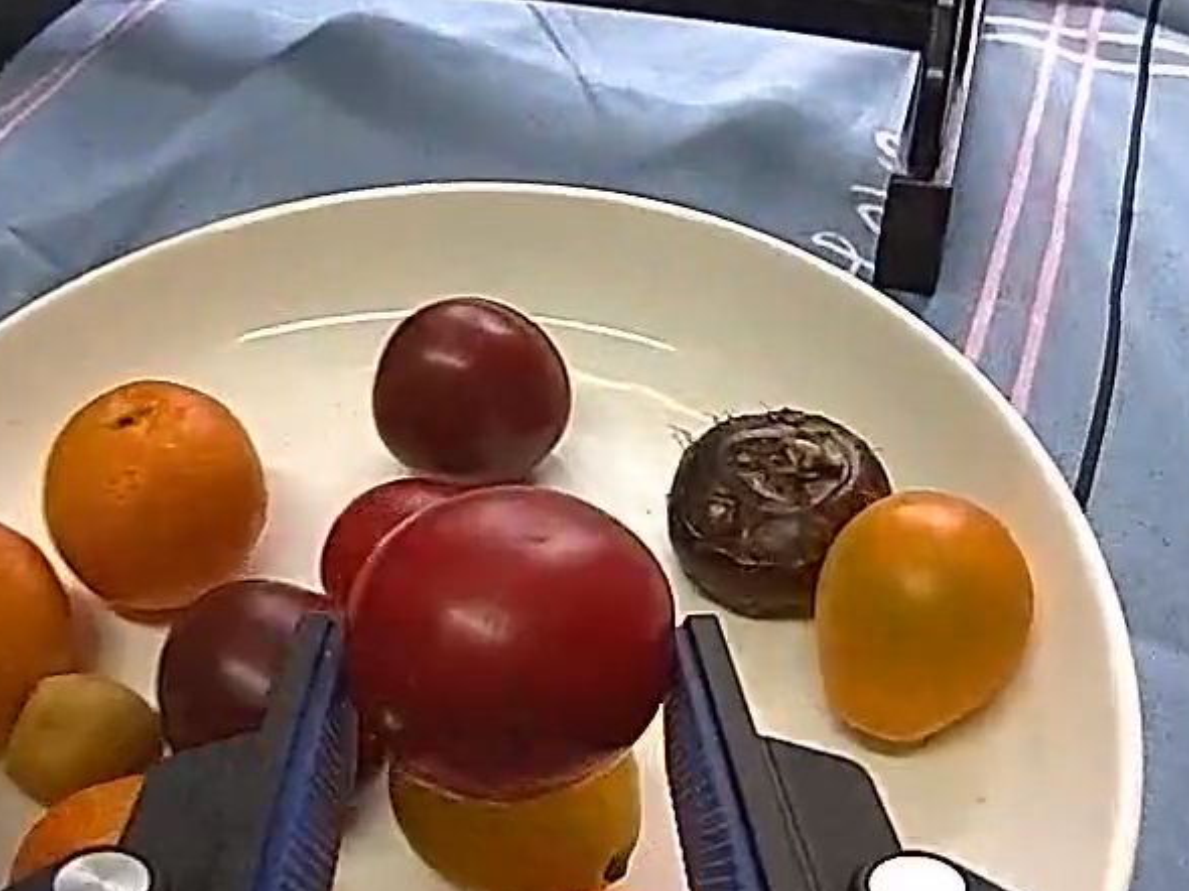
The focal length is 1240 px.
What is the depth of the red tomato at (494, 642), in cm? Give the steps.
True size ≈ 2.9 cm
Edges: (349, 642), (670, 642)
Size in the image = 670 − 349 = 321 px
Distance from the camera = focal length × true size ÷ size in the image = 1240 × 2.9 ÷ 321 = 11.2 cm
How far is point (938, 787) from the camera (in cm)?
19.2
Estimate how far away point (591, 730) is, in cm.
10.6
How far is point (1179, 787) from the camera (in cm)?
19.4
